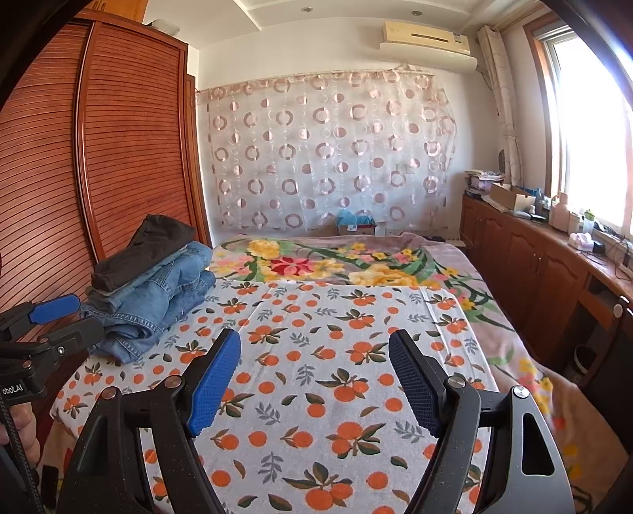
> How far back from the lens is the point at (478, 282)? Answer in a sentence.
Relative to the camera, the point at (478, 282) sits at a depth of 0.997m.
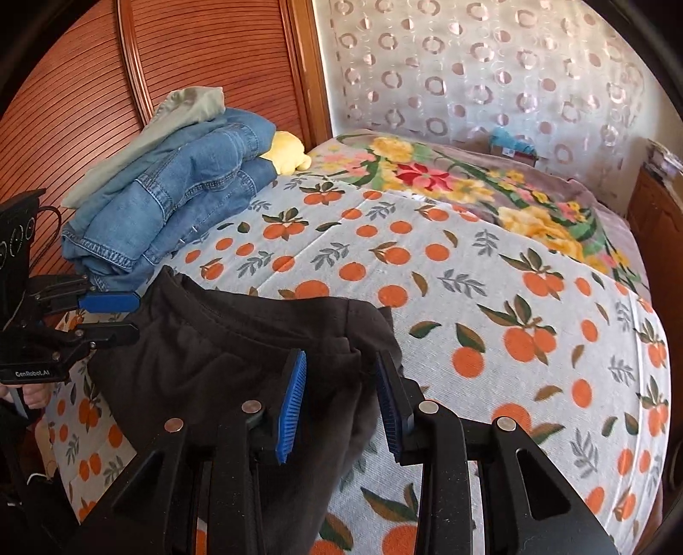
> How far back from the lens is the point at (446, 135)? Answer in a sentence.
Relative to the camera, the point at (446, 135) sits at a depth of 1.495m.
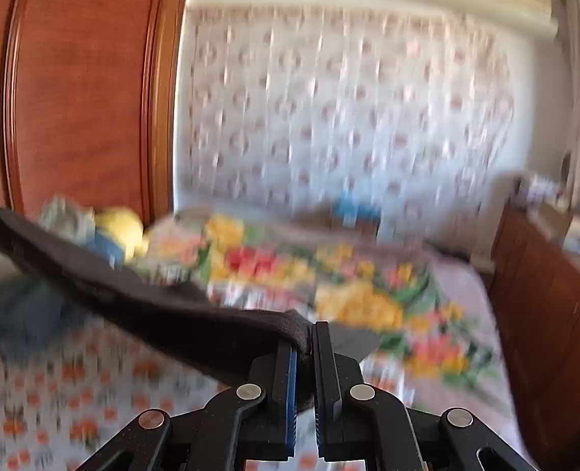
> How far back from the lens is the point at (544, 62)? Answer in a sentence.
Relative to the camera, the point at (544, 62) sits at a depth of 1.358m.
